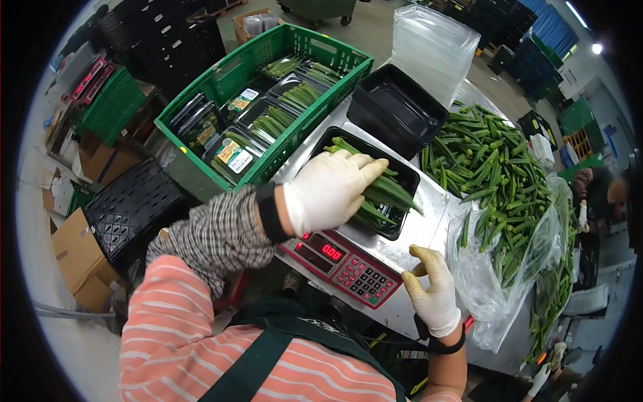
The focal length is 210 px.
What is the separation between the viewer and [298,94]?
57.8 centimetres

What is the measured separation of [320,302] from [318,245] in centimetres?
90.6

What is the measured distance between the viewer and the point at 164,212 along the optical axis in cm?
82.8

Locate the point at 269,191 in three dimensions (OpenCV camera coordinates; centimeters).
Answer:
(-6.1, -1.2, 20.4)

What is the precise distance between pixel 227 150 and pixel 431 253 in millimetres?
525

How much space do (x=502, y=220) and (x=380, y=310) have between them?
0.50 metres

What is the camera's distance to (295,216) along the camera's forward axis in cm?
19.9

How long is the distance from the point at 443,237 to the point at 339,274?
31.6 cm

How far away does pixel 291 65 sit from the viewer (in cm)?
62.1

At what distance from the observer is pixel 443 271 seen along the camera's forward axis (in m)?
0.24

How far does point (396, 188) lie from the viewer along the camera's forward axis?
24.6cm

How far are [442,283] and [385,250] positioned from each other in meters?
0.15

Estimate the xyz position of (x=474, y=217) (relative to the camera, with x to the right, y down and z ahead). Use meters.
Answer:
(0.459, 0.048, 0.527)

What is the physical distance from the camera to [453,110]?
635 mm

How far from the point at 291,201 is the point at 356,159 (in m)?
0.09

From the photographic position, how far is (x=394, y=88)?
447 mm

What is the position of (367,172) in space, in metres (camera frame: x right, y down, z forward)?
(0.043, -0.035, 0.229)

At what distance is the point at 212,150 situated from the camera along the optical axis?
19.90 inches
